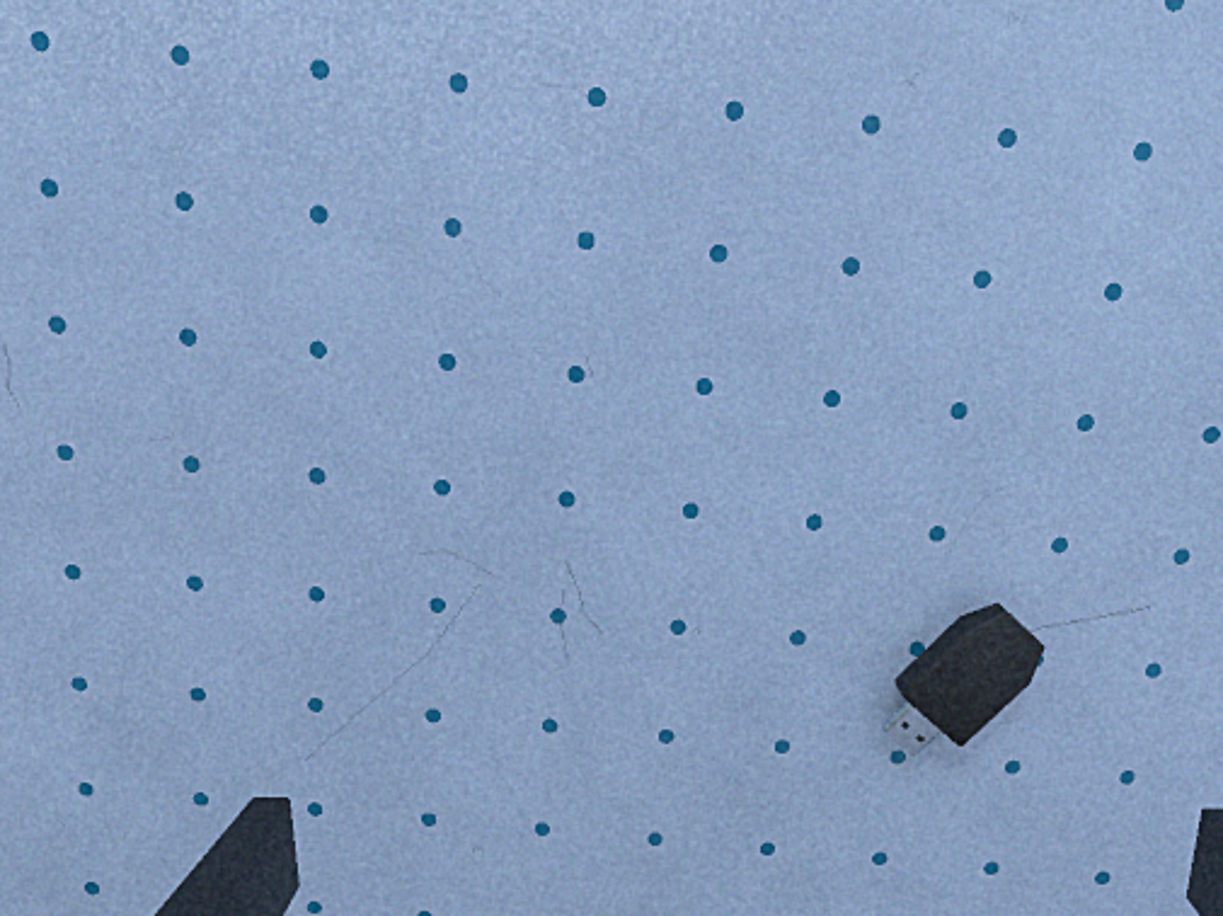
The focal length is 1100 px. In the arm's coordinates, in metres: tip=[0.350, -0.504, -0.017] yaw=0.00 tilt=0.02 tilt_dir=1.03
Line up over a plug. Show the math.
Plug: at (965, 679)
Going straight down, the gripper lands at: (710, 629)
Gap right in the image ≈ 0.041 m
Gap up in the image ≈ -0.006 m
Image right, in the arm's axes = (cos(yaw), sin(yaw)) = (cos(0.00), sin(0.00)) = (1.000, 0.000)
Image up, in the arm's axes = (-sin(yaw), cos(yaw)) = (0.000, 1.000)
Move = gap right × image right + gap up × image up = 0.041 × (1.000, 0.000) + (-0.006) × (0.000, 1.000) = (0.041, -0.006) m
New position = tip + move = (0.350, -0.504) + (0.041, -0.006) = (0.391, -0.510) m
Length of the move = √(0.041² + (-0.006)²) = 0.041 m
Lined up already (within 0.02 m)? 0.041 ≥ 0.02, so no
